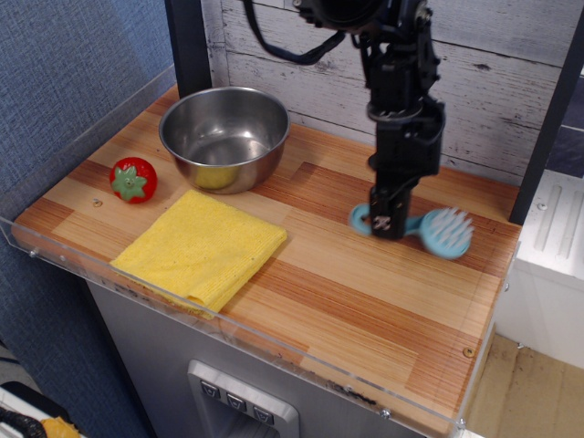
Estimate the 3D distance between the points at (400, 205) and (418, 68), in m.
0.101
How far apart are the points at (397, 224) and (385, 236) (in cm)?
1.6
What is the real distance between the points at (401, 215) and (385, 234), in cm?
3.0
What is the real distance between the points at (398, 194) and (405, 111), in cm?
6.2
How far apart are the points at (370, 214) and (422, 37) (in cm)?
13.7
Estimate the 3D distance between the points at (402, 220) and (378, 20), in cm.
16.3
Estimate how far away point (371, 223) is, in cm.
43.5
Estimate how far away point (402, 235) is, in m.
0.439
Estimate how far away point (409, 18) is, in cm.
33.5
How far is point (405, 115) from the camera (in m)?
0.388
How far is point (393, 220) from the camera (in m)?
0.437
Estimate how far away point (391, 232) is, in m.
0.444
